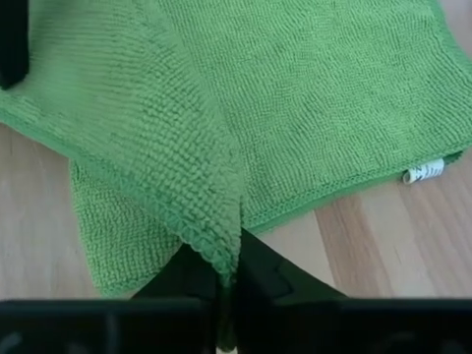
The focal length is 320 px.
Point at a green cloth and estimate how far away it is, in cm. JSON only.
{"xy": [367, 101], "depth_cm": 15.3}
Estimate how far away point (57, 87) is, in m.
0.117
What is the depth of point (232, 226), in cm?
8.6
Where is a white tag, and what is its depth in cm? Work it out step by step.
Pixel: (426, 171)
Edges: (403, 178), (443, 165)
Size in the image = √((443 − 403)² + (178 − 165)²) = 42 px
Physical size ≈ 1.9 cm
Depth = focal length × physical size ÷ size in the image = 320 × 1.9 ÷ 42 = 14.5 cm
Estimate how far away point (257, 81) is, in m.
0.153
